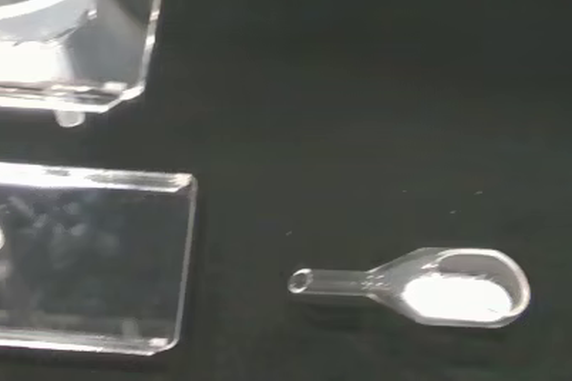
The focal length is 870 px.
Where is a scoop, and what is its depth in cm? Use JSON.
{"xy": [440, 287], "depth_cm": 39.8}
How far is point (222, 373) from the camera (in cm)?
39.1
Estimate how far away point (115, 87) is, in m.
0.259
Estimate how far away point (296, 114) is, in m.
0.472
